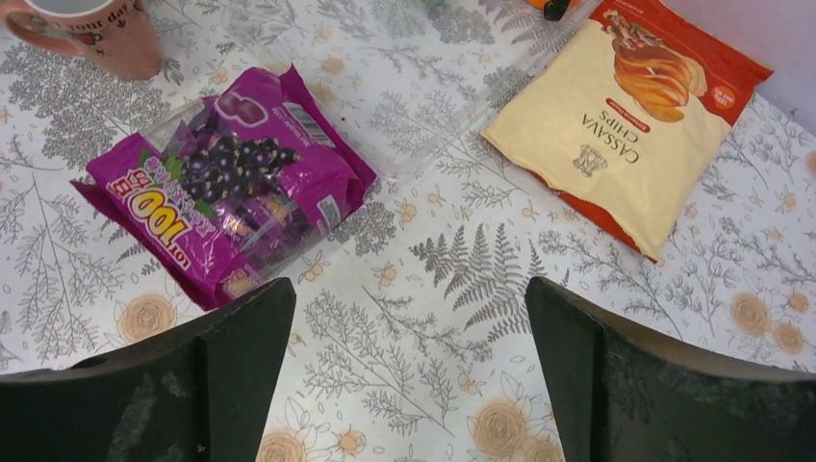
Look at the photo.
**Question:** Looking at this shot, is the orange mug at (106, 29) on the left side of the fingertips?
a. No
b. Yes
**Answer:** b

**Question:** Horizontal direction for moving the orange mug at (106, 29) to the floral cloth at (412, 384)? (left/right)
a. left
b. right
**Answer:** b

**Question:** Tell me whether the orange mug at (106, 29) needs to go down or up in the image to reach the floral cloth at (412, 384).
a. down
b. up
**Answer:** a

